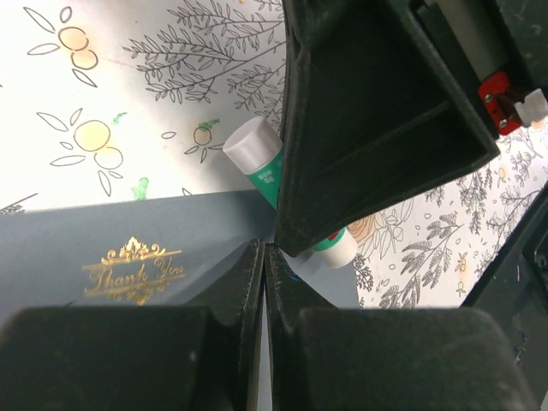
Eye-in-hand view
Would you say pixel (223, 79) is behind pixel (544, 171), depth-wise, from the camera's view? Reply YES or NO. NO
Estimate the distance from the camera to pixel (252, 151). [centimetres] About 12.0 cm
Where along the depth axis is pixel (163, 153), counting from the camera? [centimetres] About 13.7 cm
What's the camera depth reading for pixel (388, 141)? [centimetres] About 10.7 cm
i need the depth for pixel (110, 67)
[centimetres] About 12.9 cm
